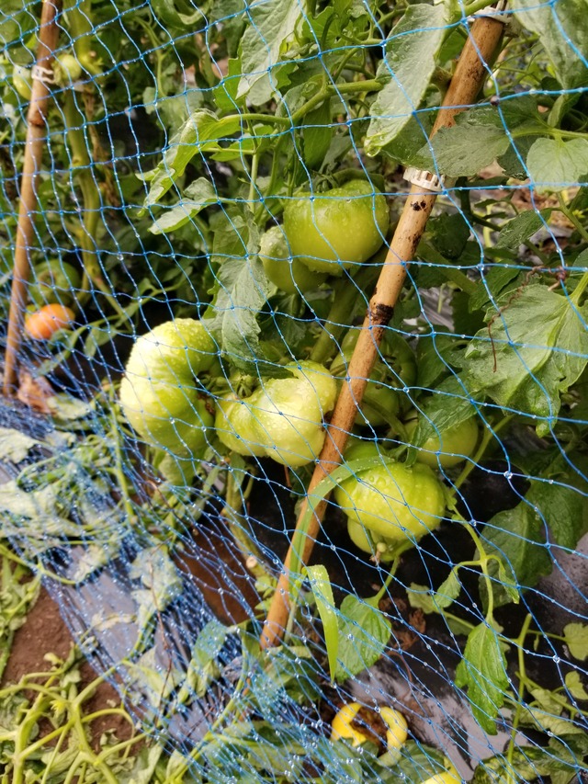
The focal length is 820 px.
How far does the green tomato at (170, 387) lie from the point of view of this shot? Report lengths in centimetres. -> 60.4 centimetres
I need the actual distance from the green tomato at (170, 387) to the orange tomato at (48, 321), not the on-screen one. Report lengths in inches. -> 14.1 inches
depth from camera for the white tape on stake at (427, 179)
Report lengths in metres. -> 0.460 metres
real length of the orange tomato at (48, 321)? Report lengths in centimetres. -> 5.7 centimetres
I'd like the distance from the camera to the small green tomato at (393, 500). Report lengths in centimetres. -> 52.9 centimetres
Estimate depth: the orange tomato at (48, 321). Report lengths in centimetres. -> 90.5 centimetres
